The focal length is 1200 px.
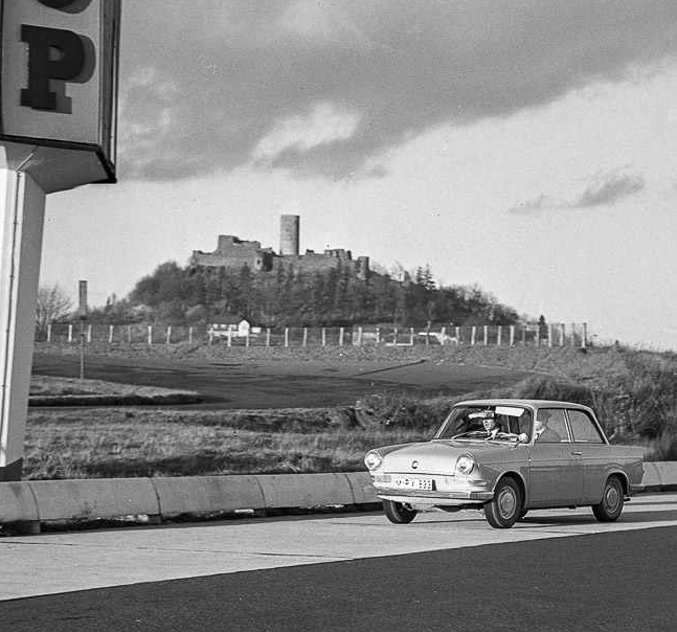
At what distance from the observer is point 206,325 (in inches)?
1642

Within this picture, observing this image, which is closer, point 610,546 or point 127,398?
point 610,546

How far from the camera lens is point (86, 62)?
52.9 feet

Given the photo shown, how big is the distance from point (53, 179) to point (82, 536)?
18.2 feet

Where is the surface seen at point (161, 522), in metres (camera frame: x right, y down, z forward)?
(-2.40, 2.80, 16.31)

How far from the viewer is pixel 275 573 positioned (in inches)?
413

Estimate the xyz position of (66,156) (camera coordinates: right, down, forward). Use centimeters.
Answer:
(-366, -214, 1613)

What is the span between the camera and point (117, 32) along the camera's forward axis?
17333 millimetres

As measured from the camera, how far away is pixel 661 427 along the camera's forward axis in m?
39.5

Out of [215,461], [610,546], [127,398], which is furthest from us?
[127,398]

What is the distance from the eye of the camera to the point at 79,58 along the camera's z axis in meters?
16.1

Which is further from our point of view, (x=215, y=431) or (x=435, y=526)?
(x=215, y=431)

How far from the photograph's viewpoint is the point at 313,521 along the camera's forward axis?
16.6 m

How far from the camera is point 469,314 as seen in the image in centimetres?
4891

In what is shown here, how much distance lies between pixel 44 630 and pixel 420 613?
2.56 meters

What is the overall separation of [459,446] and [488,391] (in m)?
25.8

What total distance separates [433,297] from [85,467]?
2567 centimetres

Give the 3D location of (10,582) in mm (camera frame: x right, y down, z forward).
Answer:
(-2699, 2195, 9896)

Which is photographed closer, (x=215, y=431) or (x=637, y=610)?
(x=637, y=610)

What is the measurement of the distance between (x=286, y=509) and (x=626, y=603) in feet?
31.1

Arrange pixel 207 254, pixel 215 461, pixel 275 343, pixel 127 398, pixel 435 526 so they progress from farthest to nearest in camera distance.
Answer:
1. pixel 207 254
2. pixel 275 343
3. pixel 127 398
4. pixel 215 461
5. pixel 435 526

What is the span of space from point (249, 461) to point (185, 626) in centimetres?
2082

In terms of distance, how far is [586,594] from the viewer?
9485 millimetres
